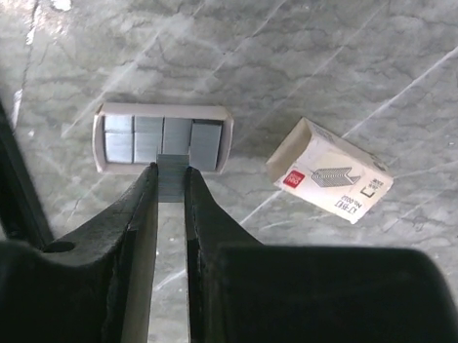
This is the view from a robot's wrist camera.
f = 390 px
[request] At what distance from the camera does the tan-and-white box at pixel 317,167 appear? Roughly is fine.
[reply] 18 centimetres
[request] Could you tell me how long the tan-and-white box at pixel 317,167 is in the real world? Roughly is fine.
[reply] 6 centimetres
[request] Grasp planning: width of the tan-and-white box at pixel 317,167? Roughly is fine.
[reply] 3 centimetres
